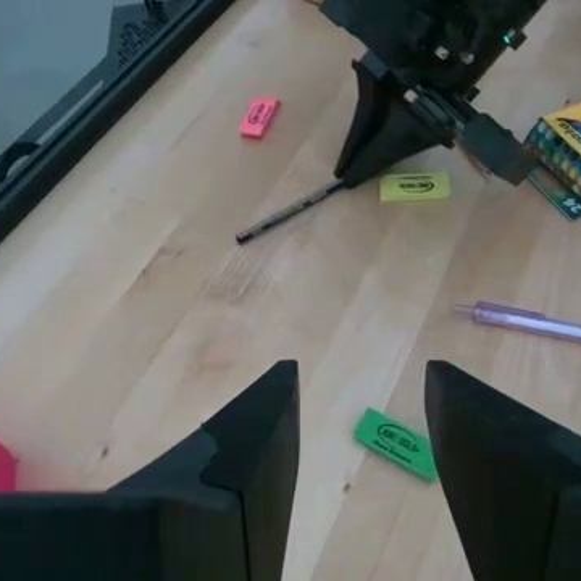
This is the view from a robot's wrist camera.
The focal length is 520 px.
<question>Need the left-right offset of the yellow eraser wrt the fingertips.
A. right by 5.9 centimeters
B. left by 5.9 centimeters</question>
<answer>A</answer>
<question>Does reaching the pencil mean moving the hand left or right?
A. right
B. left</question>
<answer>B</answer>
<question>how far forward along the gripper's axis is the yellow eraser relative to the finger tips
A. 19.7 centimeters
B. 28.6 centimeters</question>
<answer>B</answer>
